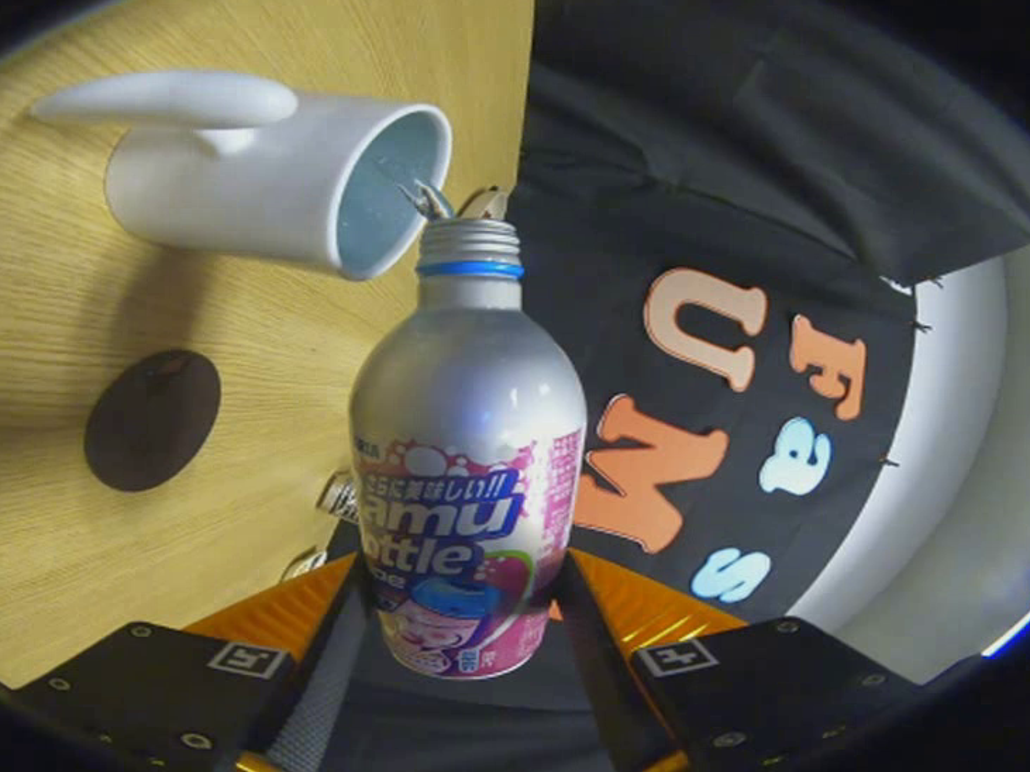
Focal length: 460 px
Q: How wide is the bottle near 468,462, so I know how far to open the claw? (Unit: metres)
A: 0.057 metres.
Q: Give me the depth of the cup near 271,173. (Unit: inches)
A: 4.2 inches.
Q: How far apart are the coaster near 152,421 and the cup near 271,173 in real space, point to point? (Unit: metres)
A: 0.170 metres.
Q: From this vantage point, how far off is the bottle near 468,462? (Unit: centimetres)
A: 10.1 centimetres.
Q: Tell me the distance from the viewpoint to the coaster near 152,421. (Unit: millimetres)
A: 206 millimetres.
